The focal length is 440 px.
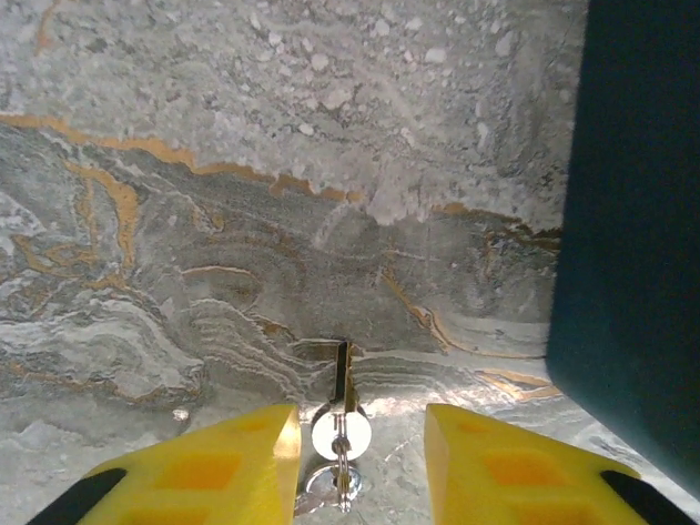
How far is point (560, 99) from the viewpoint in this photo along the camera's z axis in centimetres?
9.8

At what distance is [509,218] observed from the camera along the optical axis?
0.103 meters

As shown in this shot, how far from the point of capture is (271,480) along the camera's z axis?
0.069 metres

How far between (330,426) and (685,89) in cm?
9.7

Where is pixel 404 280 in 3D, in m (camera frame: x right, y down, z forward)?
(0.013, 0.004, 0.102)

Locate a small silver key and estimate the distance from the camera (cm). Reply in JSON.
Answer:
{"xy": [344, 380], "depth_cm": 10.1}

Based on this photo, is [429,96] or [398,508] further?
[398,508]

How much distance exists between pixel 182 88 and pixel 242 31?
1.6cm

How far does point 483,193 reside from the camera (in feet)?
0.329

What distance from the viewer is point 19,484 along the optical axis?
0.322 feet

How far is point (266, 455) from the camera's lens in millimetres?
69

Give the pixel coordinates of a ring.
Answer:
(341, 433)

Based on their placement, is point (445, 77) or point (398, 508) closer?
point (445, 77)

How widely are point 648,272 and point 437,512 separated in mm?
59

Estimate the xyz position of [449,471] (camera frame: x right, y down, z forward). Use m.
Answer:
(0.016, 0.034, 0.070)

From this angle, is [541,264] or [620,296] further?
[541,264]

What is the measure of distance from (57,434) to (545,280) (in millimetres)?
120

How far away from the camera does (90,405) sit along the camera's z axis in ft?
0.318

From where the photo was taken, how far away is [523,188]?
101 millimetres
